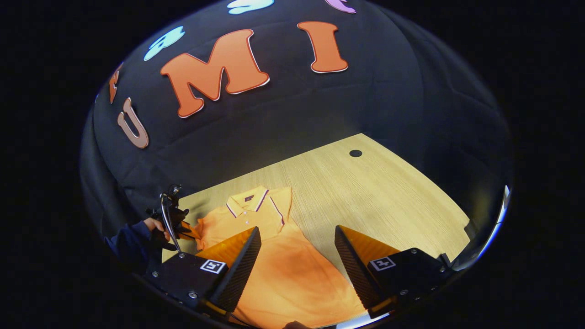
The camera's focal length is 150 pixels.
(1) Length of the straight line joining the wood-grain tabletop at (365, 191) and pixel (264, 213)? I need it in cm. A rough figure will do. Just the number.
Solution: 30
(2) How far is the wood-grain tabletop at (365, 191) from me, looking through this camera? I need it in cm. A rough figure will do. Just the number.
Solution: 37
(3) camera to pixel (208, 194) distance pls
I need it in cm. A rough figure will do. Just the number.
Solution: 61
